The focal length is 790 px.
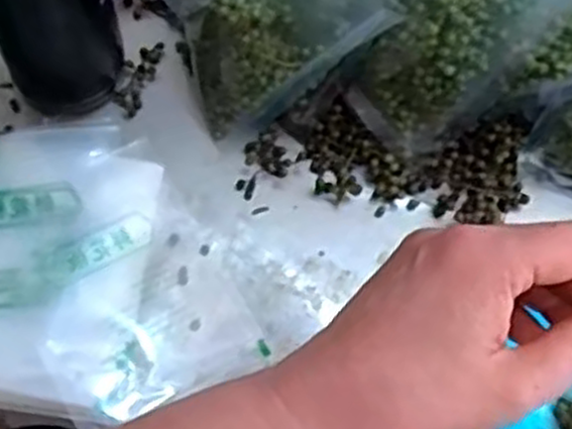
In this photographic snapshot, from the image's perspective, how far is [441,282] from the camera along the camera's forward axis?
0.887 ft

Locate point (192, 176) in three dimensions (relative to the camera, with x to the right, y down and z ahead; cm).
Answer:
(-5.4, -2.2, 45.1)

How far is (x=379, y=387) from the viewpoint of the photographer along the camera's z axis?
262mm

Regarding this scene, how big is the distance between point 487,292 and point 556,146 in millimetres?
212

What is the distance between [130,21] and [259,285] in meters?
0.191

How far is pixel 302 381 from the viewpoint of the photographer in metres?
0.276

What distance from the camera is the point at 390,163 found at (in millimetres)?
452

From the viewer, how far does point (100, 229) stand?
42.0 centimetres

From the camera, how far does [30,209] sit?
0.423 metres

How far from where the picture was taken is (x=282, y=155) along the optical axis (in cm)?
45.8

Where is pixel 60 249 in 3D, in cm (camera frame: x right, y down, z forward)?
(-12.2, 1.9, 41.3)

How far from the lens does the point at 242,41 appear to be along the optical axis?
0.422 m

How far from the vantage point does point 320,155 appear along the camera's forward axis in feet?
1.506

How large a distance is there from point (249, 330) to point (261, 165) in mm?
96

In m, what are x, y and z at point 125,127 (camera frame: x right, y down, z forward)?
(-0.094, -0.051, 0.458)

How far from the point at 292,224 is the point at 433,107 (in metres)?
0.096

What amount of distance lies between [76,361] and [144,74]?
185mm

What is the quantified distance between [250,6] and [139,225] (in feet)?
0.422

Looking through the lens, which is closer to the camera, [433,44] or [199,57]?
[433,44]
